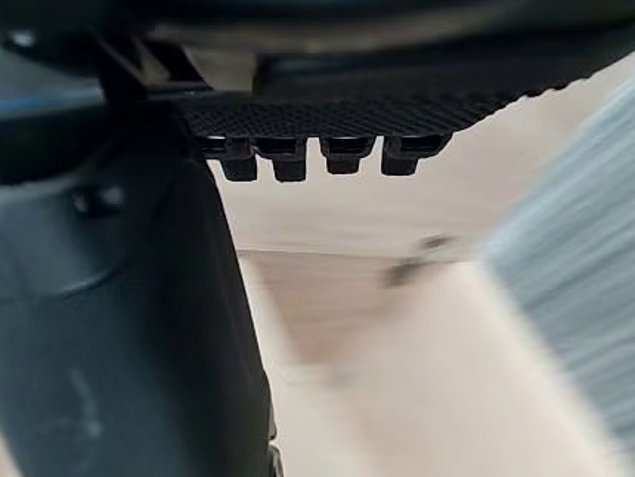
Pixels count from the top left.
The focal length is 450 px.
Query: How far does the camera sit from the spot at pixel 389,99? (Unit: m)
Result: Approximately 0.064 m.
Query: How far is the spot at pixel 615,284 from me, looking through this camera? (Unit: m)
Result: Depth: 0.621 m.
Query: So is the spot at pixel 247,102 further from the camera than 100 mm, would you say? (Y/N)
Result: N
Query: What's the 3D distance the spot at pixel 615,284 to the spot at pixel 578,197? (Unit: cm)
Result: Roughly 13.8 cm.
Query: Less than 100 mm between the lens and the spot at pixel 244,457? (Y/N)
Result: Y
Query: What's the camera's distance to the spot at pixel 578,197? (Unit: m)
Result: It's about 0.668 m away.
